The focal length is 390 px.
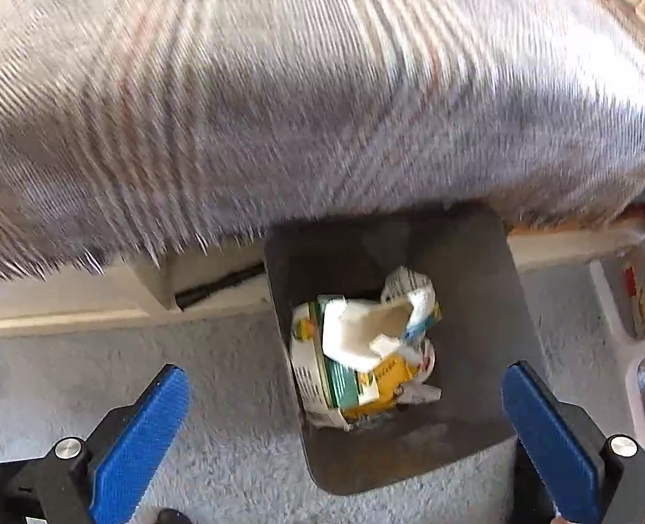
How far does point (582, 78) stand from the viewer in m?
0.155

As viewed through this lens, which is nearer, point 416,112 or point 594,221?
point 416,112

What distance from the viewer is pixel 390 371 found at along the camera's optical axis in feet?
1.162

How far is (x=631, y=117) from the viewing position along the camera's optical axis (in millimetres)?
171

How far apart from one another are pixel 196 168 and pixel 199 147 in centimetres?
1.5

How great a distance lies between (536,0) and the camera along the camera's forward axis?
191 mm

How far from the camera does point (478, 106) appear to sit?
157 millimetres

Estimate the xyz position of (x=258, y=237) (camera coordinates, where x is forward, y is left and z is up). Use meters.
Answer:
(0.258, 0.044, 0.017)

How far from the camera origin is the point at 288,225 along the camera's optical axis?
0.265 m

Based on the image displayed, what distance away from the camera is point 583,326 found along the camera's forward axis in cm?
52.3

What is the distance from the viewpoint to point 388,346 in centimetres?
28.7

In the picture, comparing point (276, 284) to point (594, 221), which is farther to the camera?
point (594, 221)

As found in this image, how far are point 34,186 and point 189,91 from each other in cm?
9.3

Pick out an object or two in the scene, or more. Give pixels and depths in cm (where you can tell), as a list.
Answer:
- grey plaid cloth (221, 73): 12.4 cm
- dark grey bin (480, 305)

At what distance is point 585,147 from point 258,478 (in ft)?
1.503

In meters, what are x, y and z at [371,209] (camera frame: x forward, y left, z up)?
(0.248, -0.032, 0.034)

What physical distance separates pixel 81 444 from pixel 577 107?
0.245 meters

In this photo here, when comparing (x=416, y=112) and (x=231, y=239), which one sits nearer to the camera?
(x=416, y=112)
